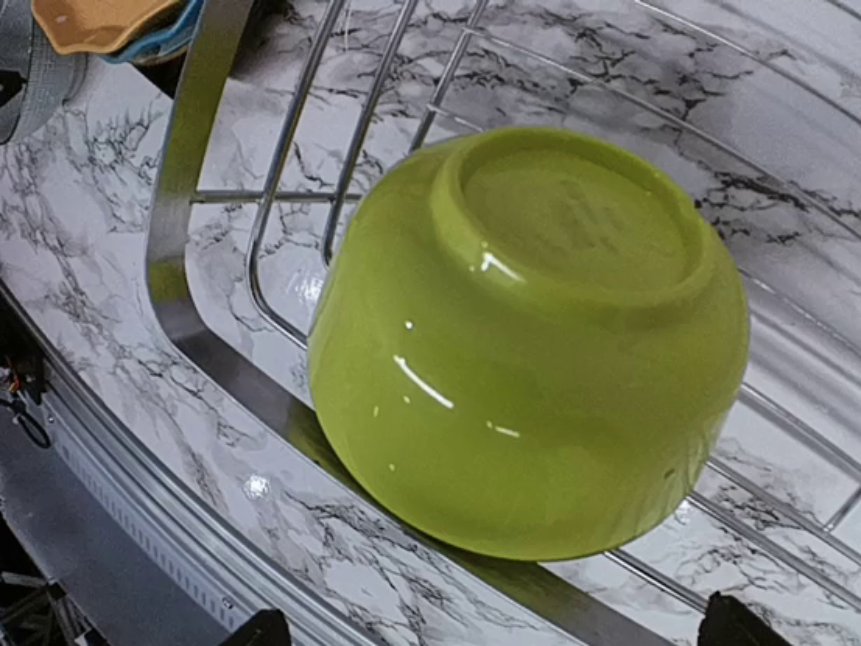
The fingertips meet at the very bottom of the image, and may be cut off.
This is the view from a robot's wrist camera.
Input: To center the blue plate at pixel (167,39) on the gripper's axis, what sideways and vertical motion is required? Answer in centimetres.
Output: Left 14.1 centimetres and up 13.9 centimetres
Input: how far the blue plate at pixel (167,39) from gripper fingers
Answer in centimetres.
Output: 25.4 centimetres
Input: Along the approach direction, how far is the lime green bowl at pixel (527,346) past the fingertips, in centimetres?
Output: 1.9 centimetres
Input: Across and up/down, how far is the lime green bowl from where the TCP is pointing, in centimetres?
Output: Right 0.4 centimetres and up 5.2 centimetres
